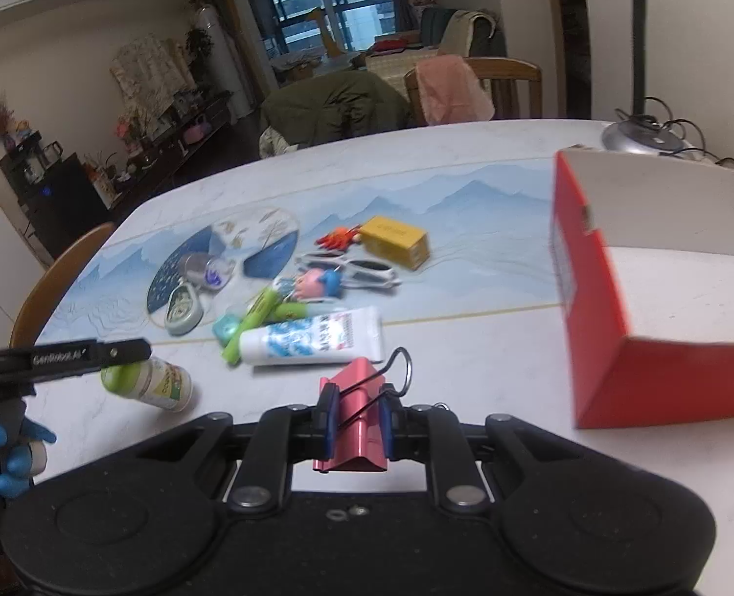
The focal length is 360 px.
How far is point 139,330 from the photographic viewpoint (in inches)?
16.26

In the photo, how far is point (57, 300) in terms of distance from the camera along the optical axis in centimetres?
62.6

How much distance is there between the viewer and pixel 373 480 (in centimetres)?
23.0

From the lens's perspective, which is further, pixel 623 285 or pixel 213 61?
pixel 213 61

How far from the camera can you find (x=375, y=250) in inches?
15.32

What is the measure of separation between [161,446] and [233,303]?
34.7 cm

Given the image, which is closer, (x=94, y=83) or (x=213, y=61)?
(x=94, y=83)

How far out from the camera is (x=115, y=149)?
2.46 m

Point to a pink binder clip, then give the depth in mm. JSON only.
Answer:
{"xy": [355, 413], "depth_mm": 122}

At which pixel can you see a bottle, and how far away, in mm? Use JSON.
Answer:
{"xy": [165, 381], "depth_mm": 268}

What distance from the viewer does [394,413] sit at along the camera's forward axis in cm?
10.5

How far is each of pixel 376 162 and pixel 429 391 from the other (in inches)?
16.42

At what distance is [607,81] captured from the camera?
0.77m

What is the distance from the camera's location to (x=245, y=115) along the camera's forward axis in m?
4.15

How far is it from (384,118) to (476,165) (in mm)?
799

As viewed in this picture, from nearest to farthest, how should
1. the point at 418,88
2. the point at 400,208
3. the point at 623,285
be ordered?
the point at 623,285 < the point at 400,208 < the point at 418,88

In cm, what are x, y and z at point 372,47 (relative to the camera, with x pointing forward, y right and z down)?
(308.5, 6.7, -255.3)

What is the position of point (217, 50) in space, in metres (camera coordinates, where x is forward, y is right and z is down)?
(3.540, -1.856, -3.147)

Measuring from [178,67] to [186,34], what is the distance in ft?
2.05
